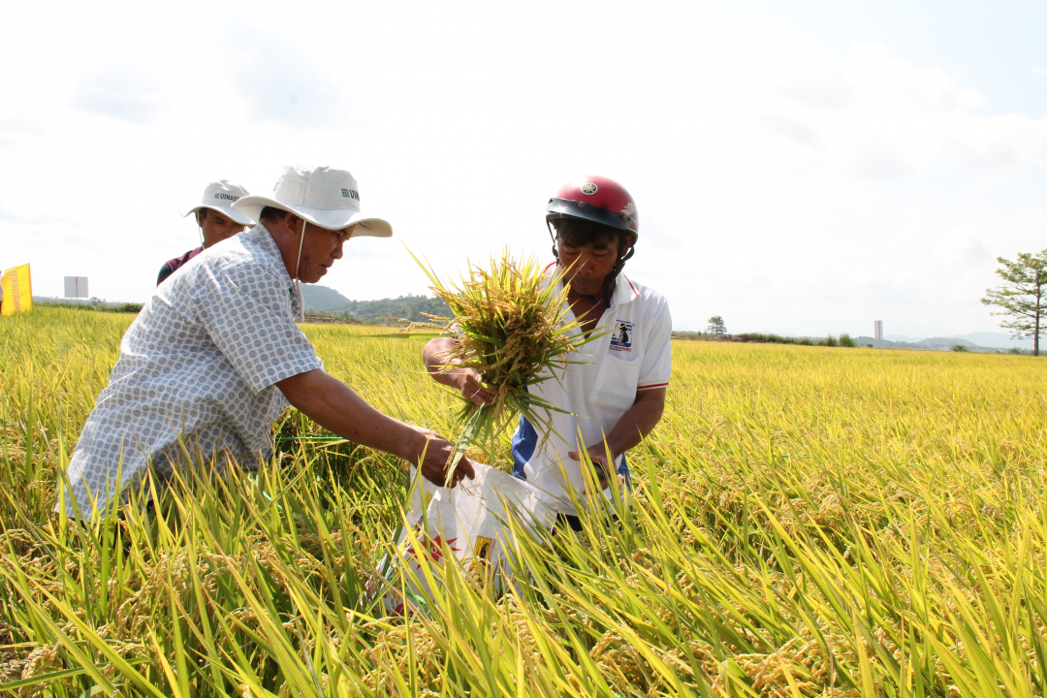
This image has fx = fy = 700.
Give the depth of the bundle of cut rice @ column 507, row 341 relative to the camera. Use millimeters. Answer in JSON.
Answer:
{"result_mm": 1582}
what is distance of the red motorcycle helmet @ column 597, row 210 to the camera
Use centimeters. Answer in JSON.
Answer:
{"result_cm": 178.1}
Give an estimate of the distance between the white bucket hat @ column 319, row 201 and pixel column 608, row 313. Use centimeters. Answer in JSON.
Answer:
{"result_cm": 83.7}
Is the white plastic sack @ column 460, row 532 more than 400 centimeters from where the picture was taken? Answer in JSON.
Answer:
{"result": false}
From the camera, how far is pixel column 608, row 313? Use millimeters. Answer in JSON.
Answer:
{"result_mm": 1986}
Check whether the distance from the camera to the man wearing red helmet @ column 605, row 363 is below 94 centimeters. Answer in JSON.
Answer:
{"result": false}
